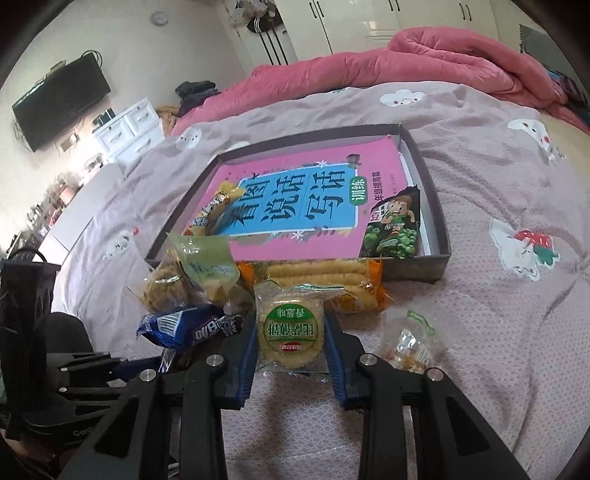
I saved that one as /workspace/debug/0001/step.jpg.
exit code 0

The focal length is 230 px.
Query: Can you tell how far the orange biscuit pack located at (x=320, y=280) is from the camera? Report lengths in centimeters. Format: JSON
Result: {"estimate_cm": 14.2}
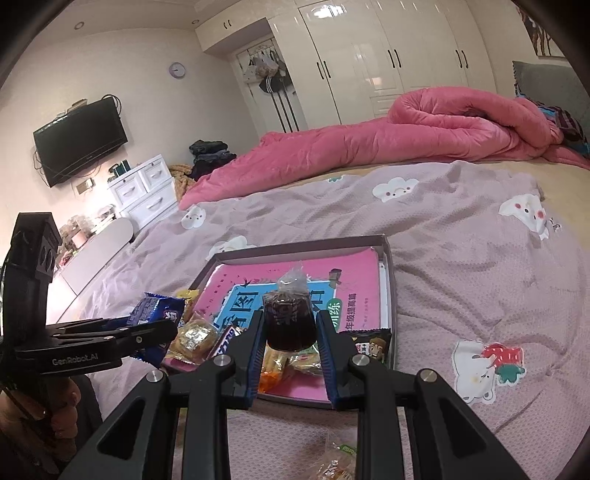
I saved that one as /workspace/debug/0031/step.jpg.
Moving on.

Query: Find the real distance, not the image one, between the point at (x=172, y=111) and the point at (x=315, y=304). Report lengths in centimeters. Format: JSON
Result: {"estimate_cm": 252.4}
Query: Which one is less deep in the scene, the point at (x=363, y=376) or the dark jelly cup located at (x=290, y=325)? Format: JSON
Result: {"estimate": "point at (x=363, y=376)"}
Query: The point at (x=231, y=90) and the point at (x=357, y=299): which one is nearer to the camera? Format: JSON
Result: {"estimate": "point at (x=357, y=299)"}
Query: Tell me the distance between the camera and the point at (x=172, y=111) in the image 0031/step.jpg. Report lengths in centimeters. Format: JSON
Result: {"estimate_cm": 175.8}
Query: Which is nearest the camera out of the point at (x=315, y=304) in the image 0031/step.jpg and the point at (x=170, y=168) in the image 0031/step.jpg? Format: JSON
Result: {"estimate": "point at (x=315, y=304) in the image 0031/step.jpg"}
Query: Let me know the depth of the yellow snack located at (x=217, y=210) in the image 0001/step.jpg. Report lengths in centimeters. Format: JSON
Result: {"estimate_cm": 24.7}
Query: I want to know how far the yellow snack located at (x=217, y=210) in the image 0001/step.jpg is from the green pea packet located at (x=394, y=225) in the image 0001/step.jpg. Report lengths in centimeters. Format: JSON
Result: {"estimate_cm": 19.0}
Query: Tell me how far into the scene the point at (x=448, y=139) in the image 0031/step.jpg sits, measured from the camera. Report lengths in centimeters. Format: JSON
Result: {"estimate_cm": 49.4}
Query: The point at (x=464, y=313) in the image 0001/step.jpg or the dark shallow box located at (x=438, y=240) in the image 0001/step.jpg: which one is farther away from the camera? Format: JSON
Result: {"estimate": "dark shallow box located at (x=438, y=240) in the image 0001/step.jpg"}
